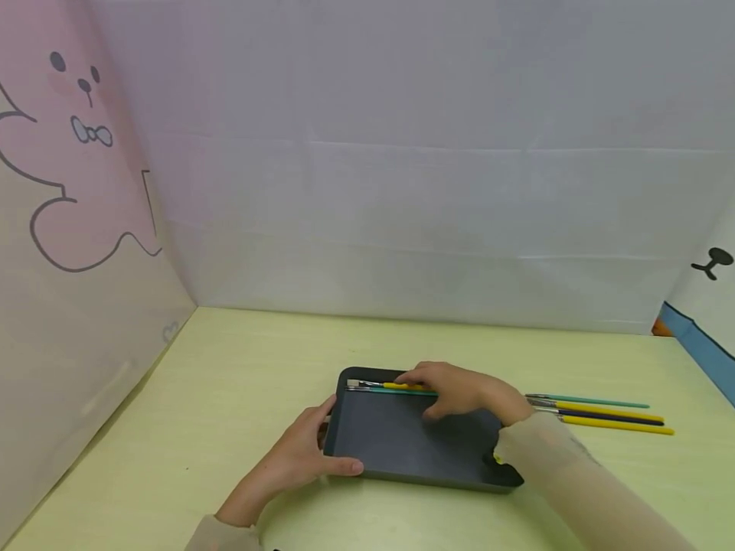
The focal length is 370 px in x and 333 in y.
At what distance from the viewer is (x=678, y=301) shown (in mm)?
689

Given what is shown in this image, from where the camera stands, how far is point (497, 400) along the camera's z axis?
44.5cm

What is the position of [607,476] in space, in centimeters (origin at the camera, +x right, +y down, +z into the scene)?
(23.6, 21.9, 37.1)

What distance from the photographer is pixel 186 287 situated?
756 millimetres

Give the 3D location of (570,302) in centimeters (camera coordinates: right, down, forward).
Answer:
(37.6, 5.6, 69.7)

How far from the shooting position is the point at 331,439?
1.816 feet

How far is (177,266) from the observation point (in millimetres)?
736

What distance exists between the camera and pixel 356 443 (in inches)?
20.94

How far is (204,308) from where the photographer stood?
30.71 inches

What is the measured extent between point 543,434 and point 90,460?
0.62 metres

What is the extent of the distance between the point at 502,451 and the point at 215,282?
1.951ft

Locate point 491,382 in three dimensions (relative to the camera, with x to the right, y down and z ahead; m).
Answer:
(0.154, 0.148, 0.463)

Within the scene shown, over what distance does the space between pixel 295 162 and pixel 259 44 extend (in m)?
0.19

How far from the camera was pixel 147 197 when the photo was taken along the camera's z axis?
68.8 centimetres

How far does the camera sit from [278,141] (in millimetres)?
578

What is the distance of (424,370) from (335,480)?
0.21m

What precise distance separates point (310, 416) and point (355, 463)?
0.302 feet

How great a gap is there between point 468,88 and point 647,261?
0.45 meters
